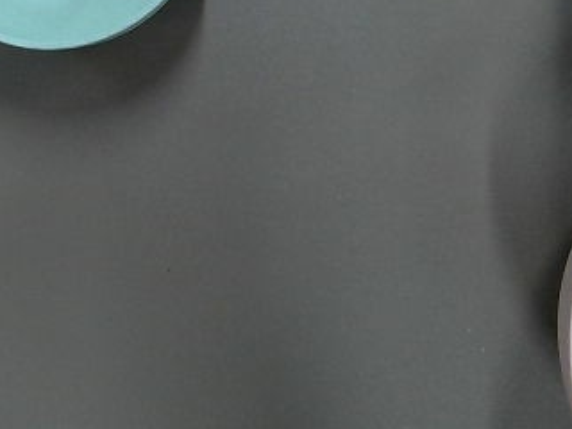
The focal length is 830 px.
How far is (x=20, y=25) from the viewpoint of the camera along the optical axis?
360mm

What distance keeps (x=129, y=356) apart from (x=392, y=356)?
122mm

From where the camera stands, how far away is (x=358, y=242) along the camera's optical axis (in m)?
0.393

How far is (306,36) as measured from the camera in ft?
1.281

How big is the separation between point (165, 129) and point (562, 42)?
18.9 centimetres

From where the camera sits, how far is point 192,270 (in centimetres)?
39.3

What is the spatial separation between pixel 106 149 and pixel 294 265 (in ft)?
0.345

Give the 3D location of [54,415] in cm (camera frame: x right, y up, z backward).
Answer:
(-11.0, -9.5, -39.4)

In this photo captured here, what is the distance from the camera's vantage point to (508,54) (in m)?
0.391

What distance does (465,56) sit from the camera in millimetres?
391

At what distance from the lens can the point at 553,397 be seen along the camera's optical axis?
0.393 metres

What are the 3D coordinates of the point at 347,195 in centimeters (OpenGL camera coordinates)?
(2.8, 0.9, -39.2)

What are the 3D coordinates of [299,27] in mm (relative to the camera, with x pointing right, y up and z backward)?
(7, 89, -390)

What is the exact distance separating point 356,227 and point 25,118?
6.59 inches

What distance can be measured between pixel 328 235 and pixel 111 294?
106mm

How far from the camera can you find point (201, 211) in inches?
15.45

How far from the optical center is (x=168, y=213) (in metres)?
0.392
